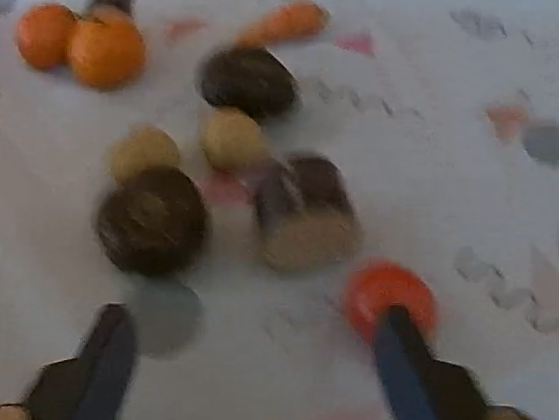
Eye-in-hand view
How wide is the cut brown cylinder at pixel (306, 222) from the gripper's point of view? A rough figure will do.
About 31 mm

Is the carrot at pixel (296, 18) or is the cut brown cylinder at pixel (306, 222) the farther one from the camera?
The carrot

